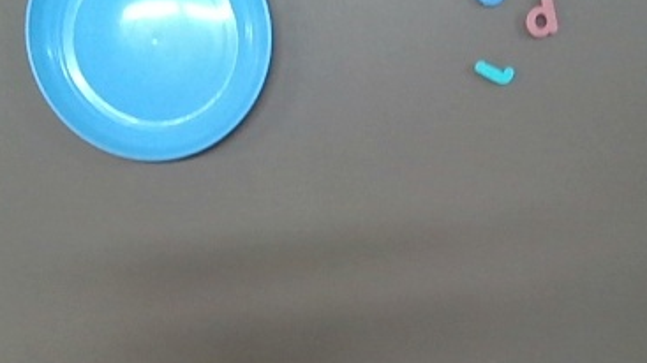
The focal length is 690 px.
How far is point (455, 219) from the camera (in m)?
0.603
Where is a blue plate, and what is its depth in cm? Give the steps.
Position in the image: (148, 29)
Opposite edges: (27, 33), (270, 33)
Span in pixels = 270 - 27 = 243 px
True span: about 19.6 cm
Depth = focal length * true span / span in pixels = 690 * 19.6 / 243 = 55.7 cm
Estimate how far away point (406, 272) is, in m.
0.611
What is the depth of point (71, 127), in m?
0.564
